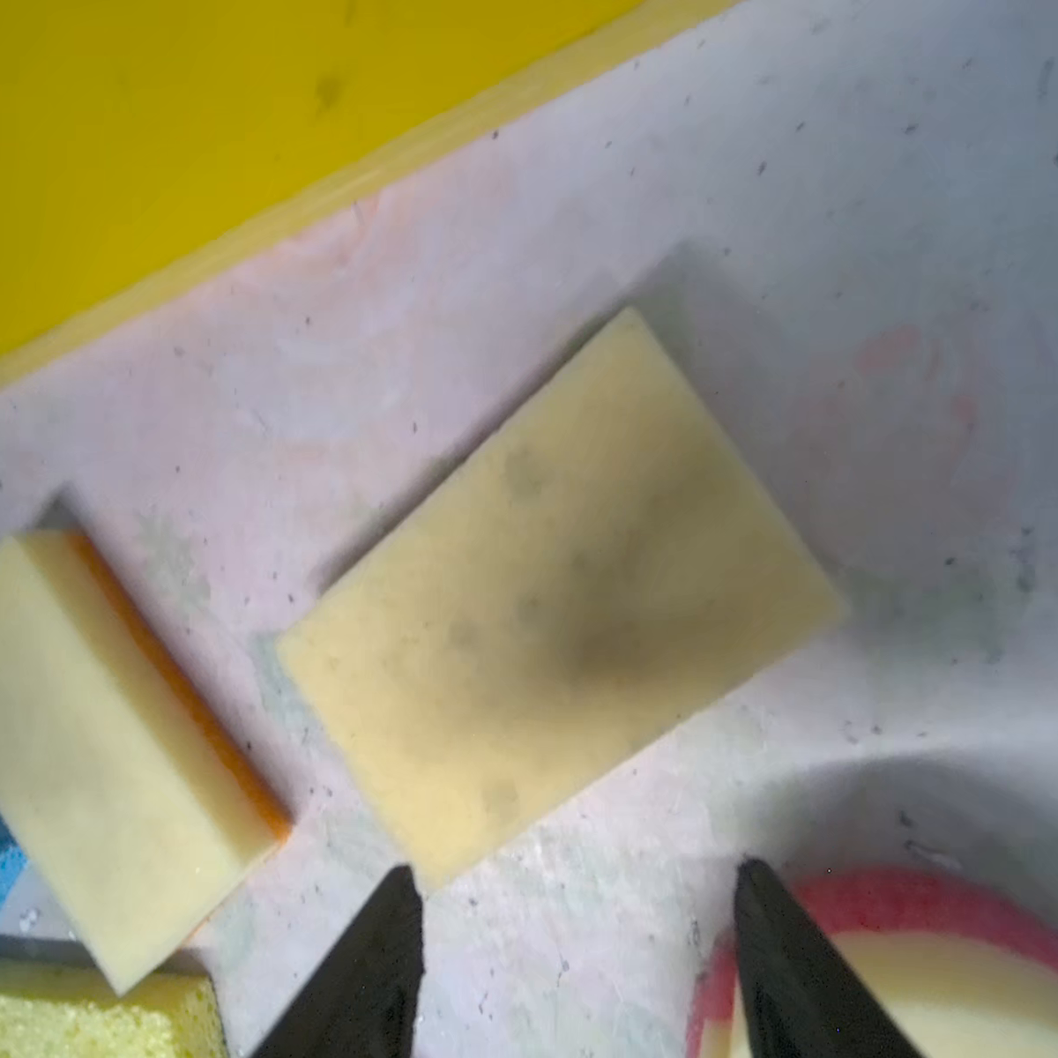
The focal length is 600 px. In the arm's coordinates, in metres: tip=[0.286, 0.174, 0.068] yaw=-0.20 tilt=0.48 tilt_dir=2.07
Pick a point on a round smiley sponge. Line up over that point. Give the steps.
Round smiley sponge: pixel (946, 990)
Where the gripper would land: (618, 783)
Offset right in the image ~ 0.061 m
Offset up in the image ~ -0.020 m
Image right, in the arm's axes = (cos(yaw), sin(yaw)) = (cos(-0.20), sin(-0.20)) = (0.980, -0.199)
Image up, in the arm's axes = (-sin(yaw), cos(yaw)) = (0.199, 0.980)
Move = offset right * image right + offset up * image up = 0.061 * (0.980, -0.199) + (-0.020) * (0.199, 0.980) = (0.056, -0.032) m
Goal = tip + move = (0.286, 0.174) + (0.056, -0.032) = (0.342, 0.142) m
Length of the move = sqrt(0.056**2 + (-0.032)**2) = 0.064 m
Lined up before moving (within 0.02 m)? 0.064 >= 0.02, so no
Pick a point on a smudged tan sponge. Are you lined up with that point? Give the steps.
Smudged tan sponge: pixel (552, 596)
Where the gripper would land: (618, 783)
Offset right in the image ~ -0.014 m
Offset up in the image ~ 0.038 m
Image right, in the arm's axes = (cos(yaw), sin(yaw)) = (cos(-0.20), sin(-0.20)) = (0.980, -0.199)
Image up, in the arm's axes = (-sin(yaw), cos(yaw)) = (0.199, 0.980)
Move = offset right * image right + offset up * image up = -0.014 * (0.980, -0.199) + 0.038 * (0.199, 0.980) = (-0.006, 0.040) m
Goal = tip + move = (0.286, 0.174) + (-0.006, 0.040) = (0.280, 0.214) m
Length of the move = sqrt((-0.006)**2 + 0.040**2) = 0.040 m
Lined up (within 0.02 m)? 0.040 >= 0.02, so no
